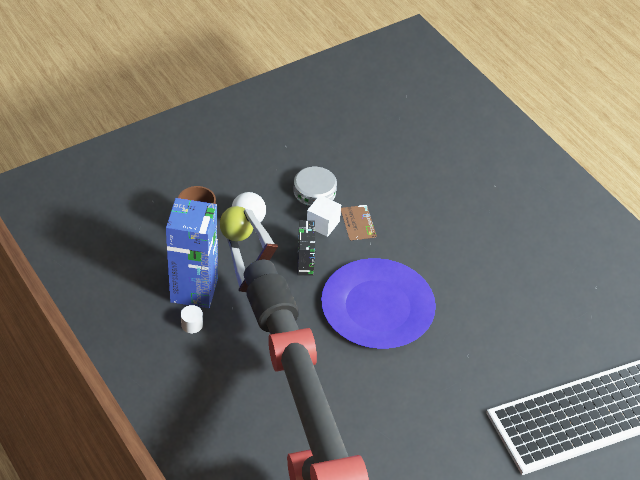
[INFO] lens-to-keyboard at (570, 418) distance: 206 centimetres.
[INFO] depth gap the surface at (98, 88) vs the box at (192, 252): 147 centimetres.
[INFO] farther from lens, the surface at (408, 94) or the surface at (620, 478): The surface at (408, 94).
